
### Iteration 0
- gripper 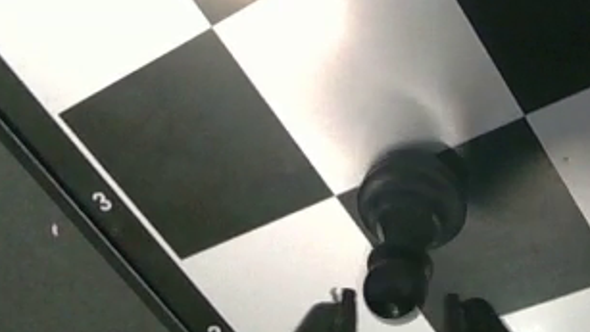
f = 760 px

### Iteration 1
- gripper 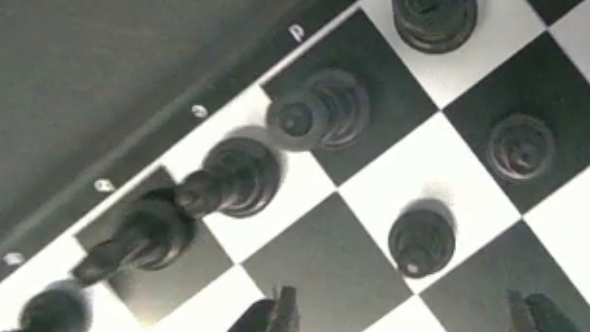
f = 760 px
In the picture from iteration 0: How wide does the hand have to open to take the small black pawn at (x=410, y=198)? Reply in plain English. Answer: In reality, the small black pawn at (x=410, y=198) is 1.4 cm wide.
